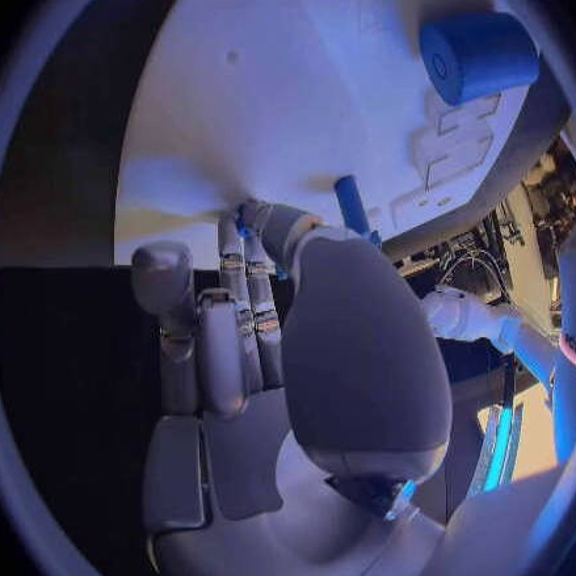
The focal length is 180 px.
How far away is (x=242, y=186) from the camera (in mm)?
114

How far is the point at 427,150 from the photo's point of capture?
9.2 centimetres

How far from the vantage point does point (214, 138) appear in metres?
0.073

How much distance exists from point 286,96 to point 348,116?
3.8cm

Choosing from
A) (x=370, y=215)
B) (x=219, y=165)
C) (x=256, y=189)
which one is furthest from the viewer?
(x=370, y=215)

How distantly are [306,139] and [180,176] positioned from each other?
77mm

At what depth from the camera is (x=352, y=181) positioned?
0.367 ft

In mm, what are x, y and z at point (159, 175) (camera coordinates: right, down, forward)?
(-74, -51, 78)

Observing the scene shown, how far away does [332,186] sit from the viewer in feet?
0.454

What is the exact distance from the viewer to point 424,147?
9.3cm

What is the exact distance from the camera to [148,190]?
8.3 cm

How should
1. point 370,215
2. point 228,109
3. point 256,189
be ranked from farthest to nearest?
point 370,215, point 256,189, point 228,109

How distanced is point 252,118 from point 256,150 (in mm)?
19

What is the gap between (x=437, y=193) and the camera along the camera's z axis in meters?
0.162

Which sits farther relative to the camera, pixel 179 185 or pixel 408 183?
pixel 408 183

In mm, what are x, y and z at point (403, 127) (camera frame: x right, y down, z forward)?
(77, -87, 85)

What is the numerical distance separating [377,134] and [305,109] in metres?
0.054

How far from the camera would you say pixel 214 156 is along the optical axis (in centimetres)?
8.4

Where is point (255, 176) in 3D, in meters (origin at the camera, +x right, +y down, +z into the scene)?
(-0.022, -0.059, 0.108)

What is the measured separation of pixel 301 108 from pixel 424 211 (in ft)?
0.812

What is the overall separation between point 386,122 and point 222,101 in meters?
0.096

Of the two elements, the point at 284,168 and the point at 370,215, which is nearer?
the point at 284,168

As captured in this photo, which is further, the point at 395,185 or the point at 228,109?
the point at 395,185
